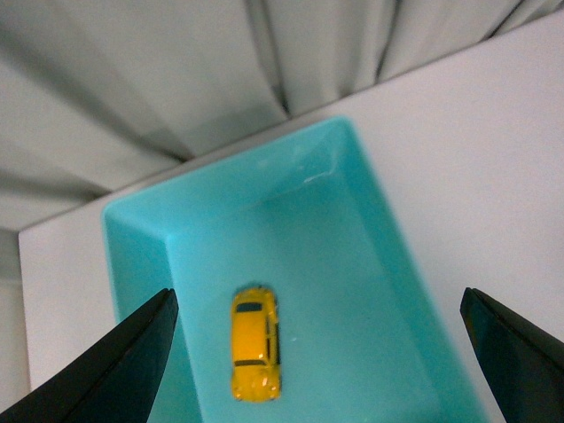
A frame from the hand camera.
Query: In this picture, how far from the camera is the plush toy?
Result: I don't see any plush toy in this image.
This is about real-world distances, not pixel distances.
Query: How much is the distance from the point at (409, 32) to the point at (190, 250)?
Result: 12.5 in
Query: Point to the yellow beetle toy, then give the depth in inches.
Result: (256, 356), 12.3 in
